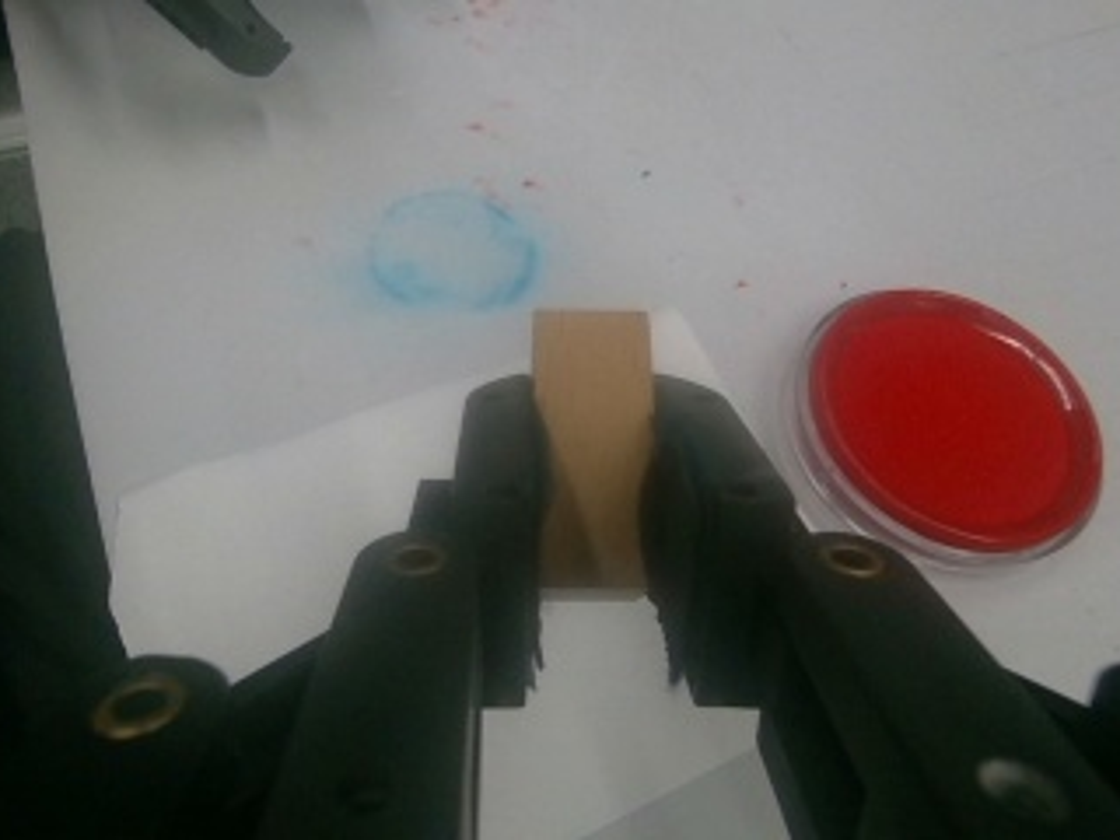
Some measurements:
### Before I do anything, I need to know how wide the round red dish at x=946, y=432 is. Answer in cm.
approx. 7.9 cm

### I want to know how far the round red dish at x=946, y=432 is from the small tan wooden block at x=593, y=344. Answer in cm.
approx. 13.8 cm

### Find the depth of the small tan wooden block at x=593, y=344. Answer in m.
approx. 0.097 m

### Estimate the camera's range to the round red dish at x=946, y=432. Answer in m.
approx. 0.193 m

